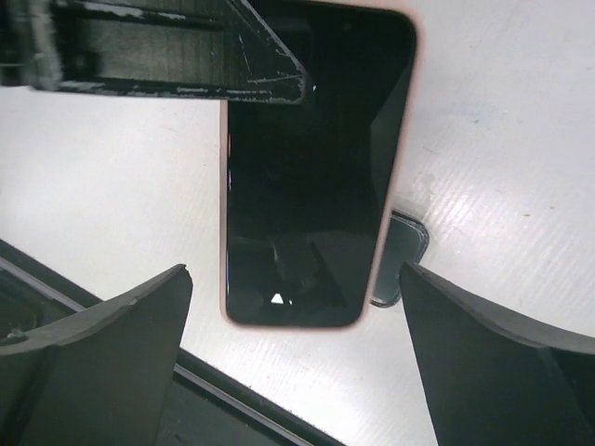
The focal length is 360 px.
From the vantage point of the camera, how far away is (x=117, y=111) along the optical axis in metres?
0.312

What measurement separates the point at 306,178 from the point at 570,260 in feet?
0.745

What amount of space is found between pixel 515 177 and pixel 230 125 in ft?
0.711

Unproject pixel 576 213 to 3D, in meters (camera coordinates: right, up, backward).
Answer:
(0.198, 0.011, -0.256)

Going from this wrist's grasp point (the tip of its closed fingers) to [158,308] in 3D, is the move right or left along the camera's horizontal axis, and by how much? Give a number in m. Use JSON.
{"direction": "left", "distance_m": 0.043}

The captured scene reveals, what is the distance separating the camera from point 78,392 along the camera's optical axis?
0.239ft

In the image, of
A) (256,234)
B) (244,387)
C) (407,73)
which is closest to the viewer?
(407,73)

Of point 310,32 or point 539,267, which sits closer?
point 310,32

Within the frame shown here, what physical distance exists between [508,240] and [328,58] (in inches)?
8.26

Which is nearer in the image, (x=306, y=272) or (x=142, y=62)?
(x=142, y=62)

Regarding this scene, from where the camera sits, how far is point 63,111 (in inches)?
12.73

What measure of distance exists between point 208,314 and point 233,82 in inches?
10.09

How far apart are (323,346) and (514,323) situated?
253mm

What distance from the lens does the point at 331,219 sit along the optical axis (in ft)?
0.556

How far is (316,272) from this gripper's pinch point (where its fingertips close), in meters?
0.032

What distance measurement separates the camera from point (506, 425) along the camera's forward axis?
75mm

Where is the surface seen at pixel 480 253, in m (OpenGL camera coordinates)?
(0.139, -0.019, -0.276)

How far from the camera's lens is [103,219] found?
340 millimetres

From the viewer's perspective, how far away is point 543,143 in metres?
0.250

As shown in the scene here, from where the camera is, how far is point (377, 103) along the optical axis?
5.82 inches

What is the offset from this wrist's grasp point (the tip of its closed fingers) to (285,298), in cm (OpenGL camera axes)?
(-0.5, -1.8, -3.2)

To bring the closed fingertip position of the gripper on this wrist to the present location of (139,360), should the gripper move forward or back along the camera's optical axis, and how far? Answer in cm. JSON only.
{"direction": "back", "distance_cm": 4.9}

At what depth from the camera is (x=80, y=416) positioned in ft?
0.241

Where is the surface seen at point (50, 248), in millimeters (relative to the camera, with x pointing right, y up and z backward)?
(-250, -21, -362)

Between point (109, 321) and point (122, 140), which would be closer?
point (109, 321)

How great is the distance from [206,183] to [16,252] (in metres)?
0.234

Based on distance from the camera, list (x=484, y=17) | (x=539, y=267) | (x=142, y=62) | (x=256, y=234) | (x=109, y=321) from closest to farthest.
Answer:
(x=109, y=321) < (x=142, y=62) < (x=256, y=234) < (x=484, y=17) < (x=539, y=267)
